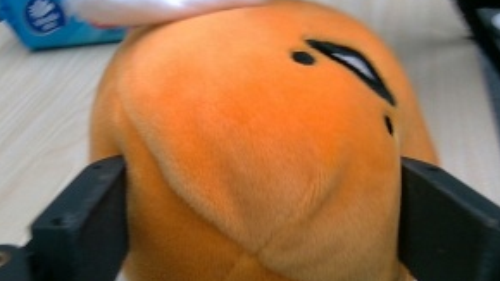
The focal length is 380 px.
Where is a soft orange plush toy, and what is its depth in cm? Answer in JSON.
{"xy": [257, 114], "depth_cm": 7.6}
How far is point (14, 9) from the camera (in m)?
0.28
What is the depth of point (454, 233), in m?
0.07
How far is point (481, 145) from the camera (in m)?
0.20
